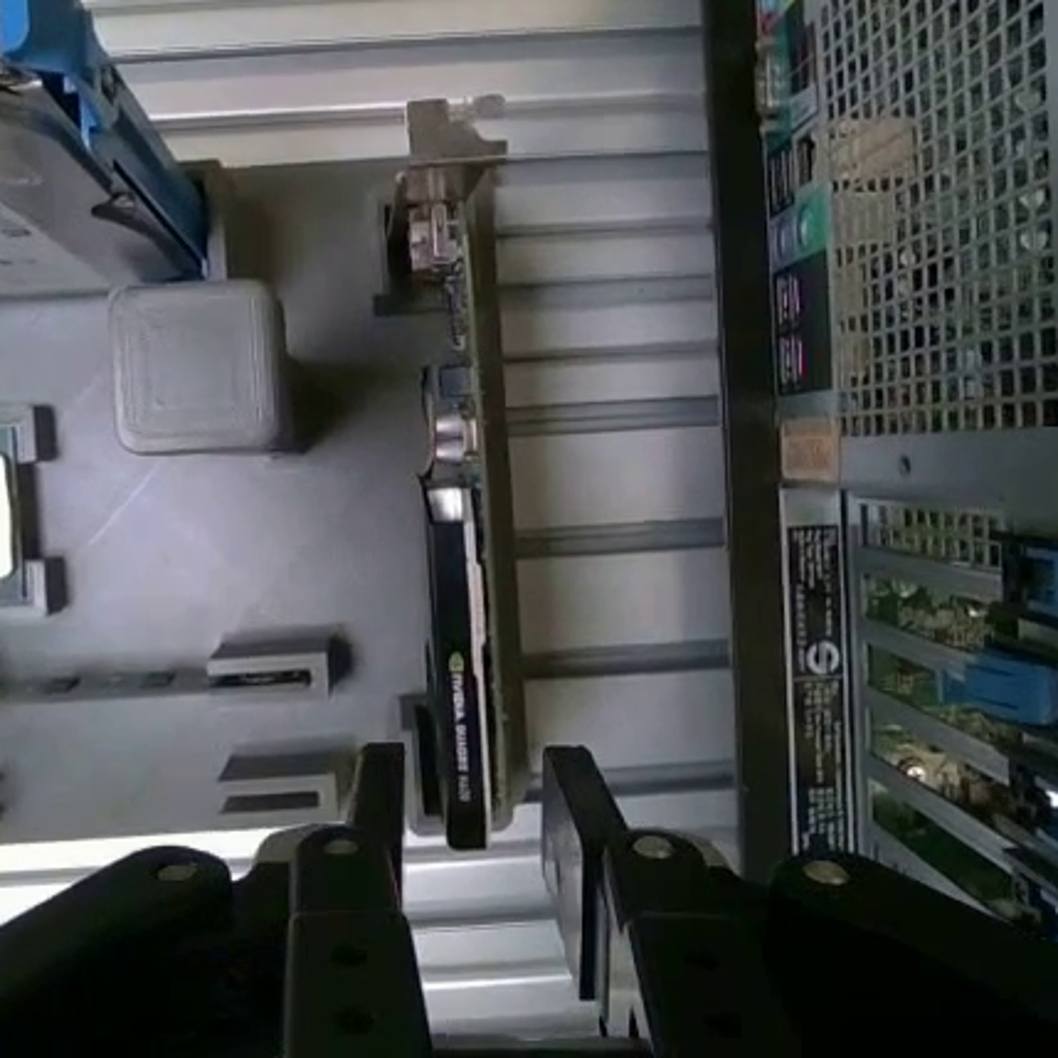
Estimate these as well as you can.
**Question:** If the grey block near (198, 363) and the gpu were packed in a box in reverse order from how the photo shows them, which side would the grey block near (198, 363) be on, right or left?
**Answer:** right

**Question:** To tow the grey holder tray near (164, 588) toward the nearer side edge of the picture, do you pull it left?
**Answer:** yes

